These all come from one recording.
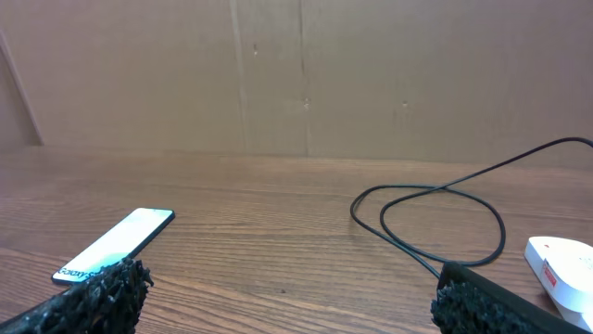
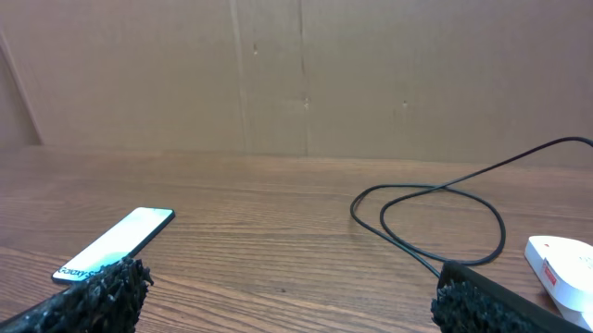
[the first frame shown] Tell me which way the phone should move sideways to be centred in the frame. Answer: right
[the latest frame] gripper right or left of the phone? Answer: right
